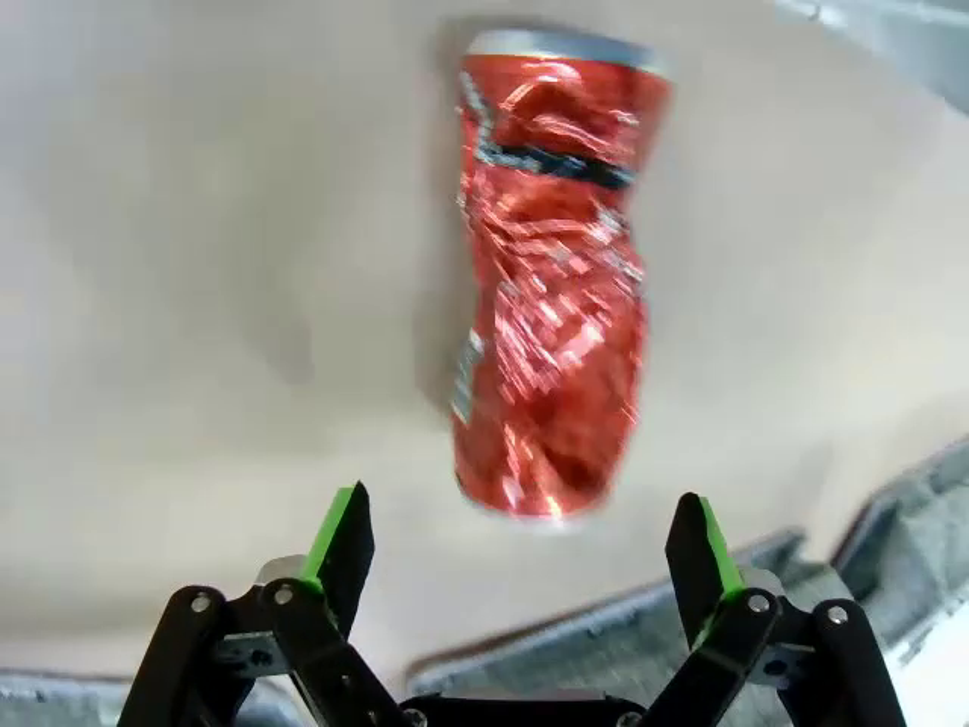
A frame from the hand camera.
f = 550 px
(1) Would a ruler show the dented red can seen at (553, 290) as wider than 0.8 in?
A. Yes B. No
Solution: A.
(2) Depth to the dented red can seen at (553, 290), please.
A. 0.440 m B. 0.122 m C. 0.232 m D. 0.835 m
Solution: B.
